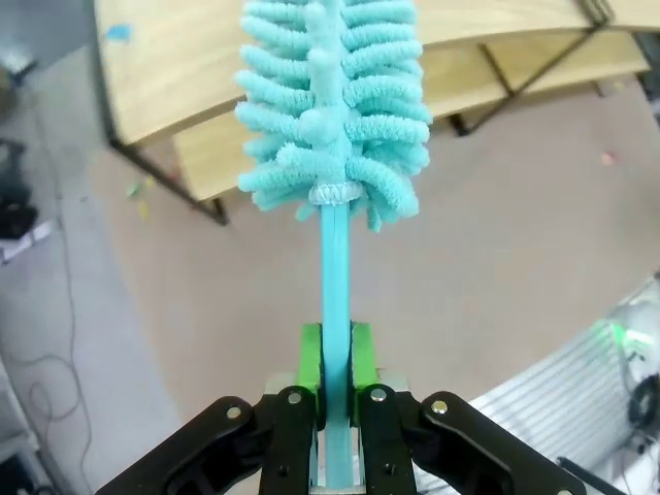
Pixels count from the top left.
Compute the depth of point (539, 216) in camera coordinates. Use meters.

0.582 meters.

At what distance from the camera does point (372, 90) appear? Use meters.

0.122 meters.

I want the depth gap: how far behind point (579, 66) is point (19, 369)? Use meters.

0.803 meters.

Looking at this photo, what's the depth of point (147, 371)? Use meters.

1.301 meters.

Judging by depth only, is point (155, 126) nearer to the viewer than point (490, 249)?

Yes.

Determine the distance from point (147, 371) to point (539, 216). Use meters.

1.404 meters.

